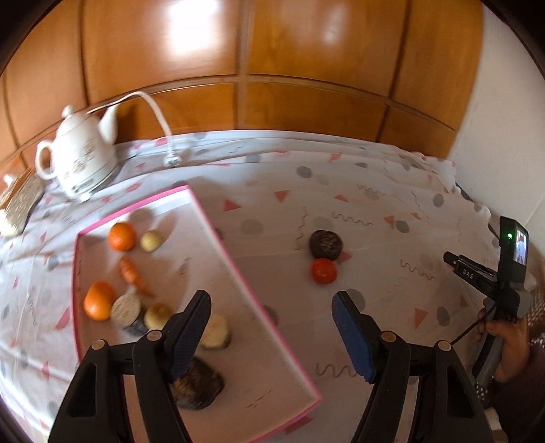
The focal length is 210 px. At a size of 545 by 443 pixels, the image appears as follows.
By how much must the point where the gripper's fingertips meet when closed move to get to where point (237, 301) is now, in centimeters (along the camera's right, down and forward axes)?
(-3.2, 2.9, 7.0)

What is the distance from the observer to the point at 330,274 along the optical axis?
21.7 cm

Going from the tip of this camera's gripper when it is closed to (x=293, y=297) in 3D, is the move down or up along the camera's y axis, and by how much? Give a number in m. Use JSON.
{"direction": "down", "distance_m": 0.029}

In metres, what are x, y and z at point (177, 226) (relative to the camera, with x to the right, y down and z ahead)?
(-0.124, -0.015, 0.259)

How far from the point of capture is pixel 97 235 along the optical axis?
224mm

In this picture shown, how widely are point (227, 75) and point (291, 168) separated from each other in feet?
0.839

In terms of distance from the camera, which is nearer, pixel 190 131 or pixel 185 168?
pixel 185 168

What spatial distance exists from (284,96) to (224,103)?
136 mm

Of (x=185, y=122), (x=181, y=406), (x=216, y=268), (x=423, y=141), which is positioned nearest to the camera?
(x=181, y=406)

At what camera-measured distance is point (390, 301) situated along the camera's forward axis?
216mm

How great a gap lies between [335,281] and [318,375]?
0.109m

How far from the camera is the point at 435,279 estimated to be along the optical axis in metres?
0.240

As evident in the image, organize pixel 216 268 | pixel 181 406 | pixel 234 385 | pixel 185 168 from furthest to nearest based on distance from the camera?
pixel 185 168
pixel 216 268
pixel 234 385
pixel 181 406

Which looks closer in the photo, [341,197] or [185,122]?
[341,197]

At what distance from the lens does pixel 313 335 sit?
18.5cm

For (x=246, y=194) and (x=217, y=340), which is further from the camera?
(x=246, y=194)

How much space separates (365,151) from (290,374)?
0.517 m

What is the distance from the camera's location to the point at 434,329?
0.185m

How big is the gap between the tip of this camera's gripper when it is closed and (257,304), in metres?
0.048

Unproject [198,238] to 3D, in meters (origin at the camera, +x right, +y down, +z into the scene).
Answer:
(-0.090, 0.001, 0.249)

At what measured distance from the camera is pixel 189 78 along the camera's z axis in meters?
0.326

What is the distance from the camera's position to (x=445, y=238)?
30.5 cm

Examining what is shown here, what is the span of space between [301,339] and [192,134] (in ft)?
1.470

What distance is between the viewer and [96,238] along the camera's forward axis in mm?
224

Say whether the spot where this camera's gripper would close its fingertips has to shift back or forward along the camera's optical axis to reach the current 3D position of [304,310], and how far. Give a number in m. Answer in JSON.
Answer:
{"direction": "forward", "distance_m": 0.073}

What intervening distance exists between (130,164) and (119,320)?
1.230 ft

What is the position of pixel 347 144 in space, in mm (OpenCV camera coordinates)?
(197, -237, 476)
